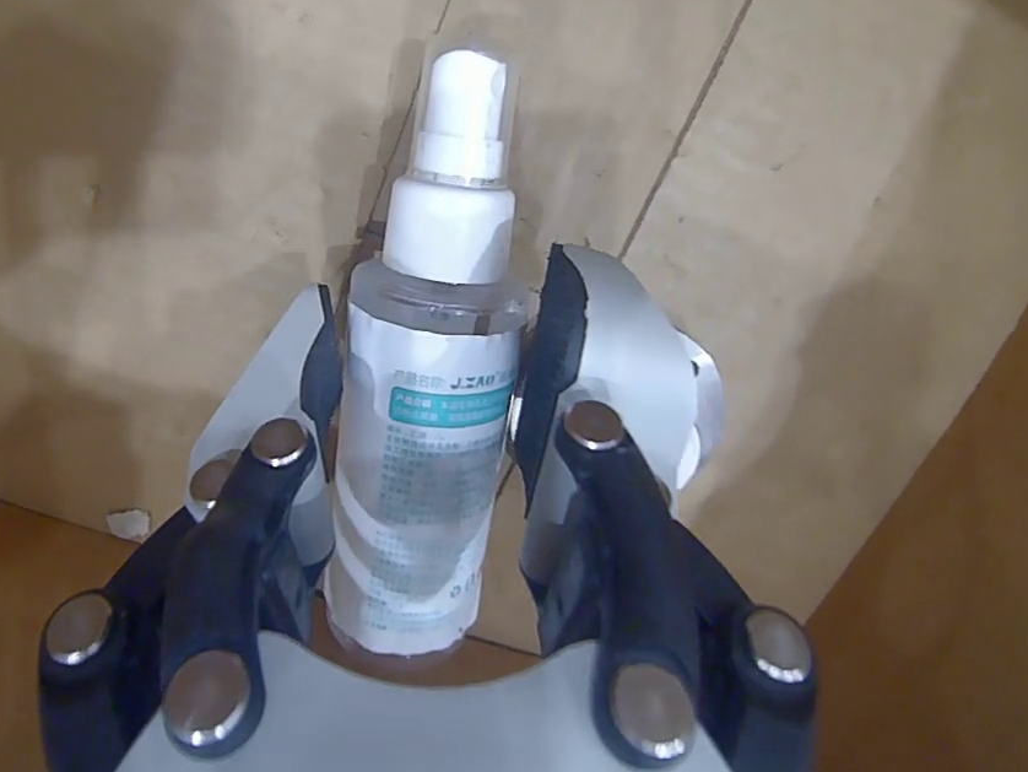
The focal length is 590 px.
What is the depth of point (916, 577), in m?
0.15
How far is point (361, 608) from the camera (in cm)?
12.3
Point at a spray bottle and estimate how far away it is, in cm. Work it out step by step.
Position in the image: (441, 309)
Opposite edges: (409, 657), (459, 48)
Span in pixels = √((459 - 409)² + (657 - 48)²) = 611 px
Physical span ≈ 12.3 cm
Distance = focal length · physical span / span in pixels = 590 · 12.3 / 611 = 11.9 cm
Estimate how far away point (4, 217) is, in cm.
13.9
